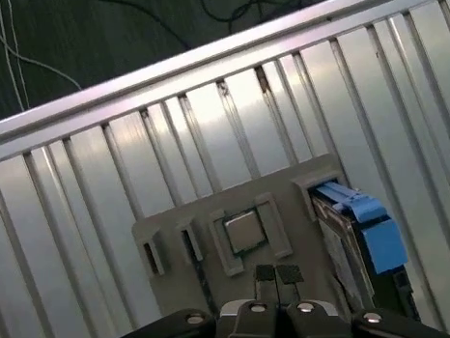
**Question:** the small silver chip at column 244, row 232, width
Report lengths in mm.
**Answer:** 31 mm or so.

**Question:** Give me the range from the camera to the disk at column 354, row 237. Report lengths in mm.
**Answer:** Roughly 222 mm from the viewpoint.

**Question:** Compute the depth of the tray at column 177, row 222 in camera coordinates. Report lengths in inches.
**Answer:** The camera is 14.3 in from the tray at column 177, row 222.

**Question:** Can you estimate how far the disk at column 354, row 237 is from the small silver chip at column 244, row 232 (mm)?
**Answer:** approx 153 mm

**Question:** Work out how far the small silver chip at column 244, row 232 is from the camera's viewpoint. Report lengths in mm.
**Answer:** Roughly 357 mm.

